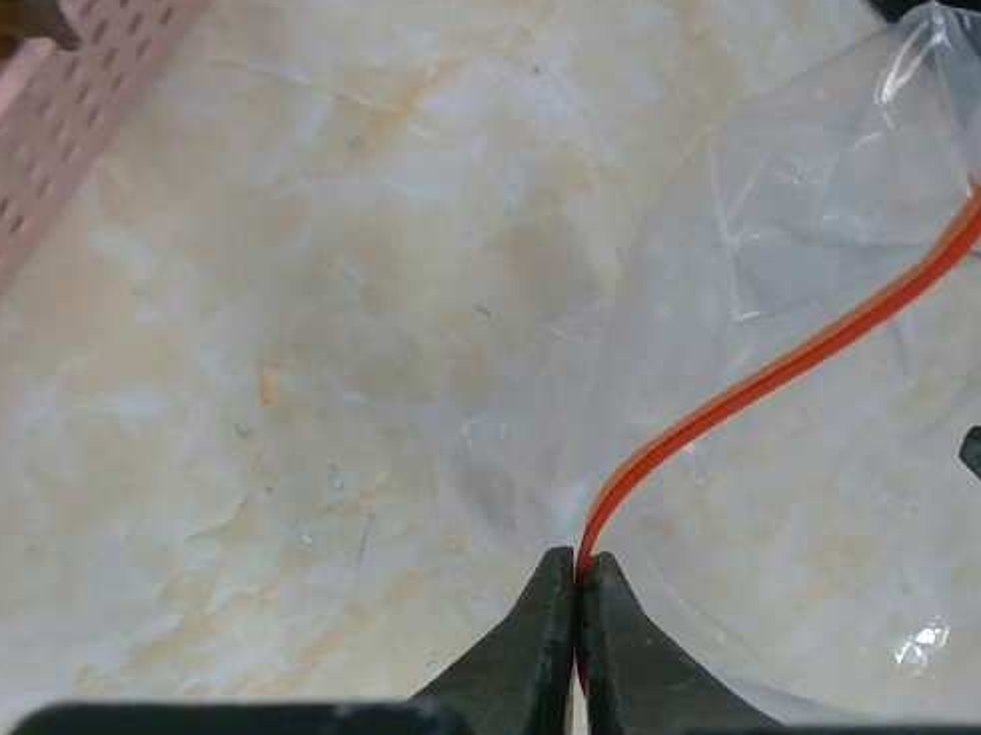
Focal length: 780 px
To reach the pink plastic basket seen at 18,130, the hand has to go left.
The pink plastic basket seen at 18,130 is at a depth of 8.6 inches.
